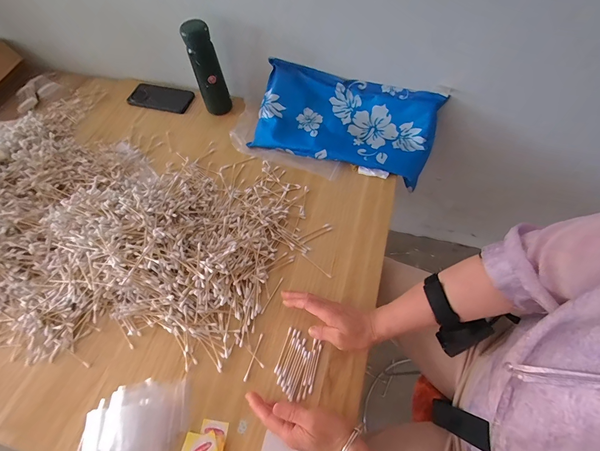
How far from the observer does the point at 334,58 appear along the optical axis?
0.565 metres

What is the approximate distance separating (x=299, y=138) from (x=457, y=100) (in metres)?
0.296

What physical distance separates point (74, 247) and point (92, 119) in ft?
1.199

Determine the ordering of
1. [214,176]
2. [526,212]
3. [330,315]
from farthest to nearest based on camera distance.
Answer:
[526,212] → [214,176] → [330,315]

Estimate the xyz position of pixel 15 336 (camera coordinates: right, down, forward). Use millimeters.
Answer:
(-457, 178, 472)

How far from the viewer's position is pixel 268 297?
494 mm

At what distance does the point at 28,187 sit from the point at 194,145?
32.0 centimetres

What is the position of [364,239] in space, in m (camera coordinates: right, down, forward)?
(0.116, 0.025, 0.528)

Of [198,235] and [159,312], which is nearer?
[159,312]

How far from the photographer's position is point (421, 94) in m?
0.539

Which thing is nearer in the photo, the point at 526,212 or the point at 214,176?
the point at 214,176

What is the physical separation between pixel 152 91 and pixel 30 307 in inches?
20.53

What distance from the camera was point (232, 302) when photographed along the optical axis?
0.476m

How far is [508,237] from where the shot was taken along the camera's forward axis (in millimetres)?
333

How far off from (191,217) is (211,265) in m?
0.123

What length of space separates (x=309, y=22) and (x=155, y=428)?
68.3 cm

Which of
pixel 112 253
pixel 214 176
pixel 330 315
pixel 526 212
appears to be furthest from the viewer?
pixel 526 212

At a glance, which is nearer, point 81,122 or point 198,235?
point 198,235

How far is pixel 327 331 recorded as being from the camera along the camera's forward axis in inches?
16.29

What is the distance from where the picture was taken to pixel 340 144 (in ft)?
1.947

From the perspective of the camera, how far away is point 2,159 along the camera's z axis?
584 mm

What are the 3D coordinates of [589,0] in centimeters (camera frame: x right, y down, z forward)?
(24.5, -19.0, 24.9)

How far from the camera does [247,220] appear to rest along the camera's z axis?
54.5 cm
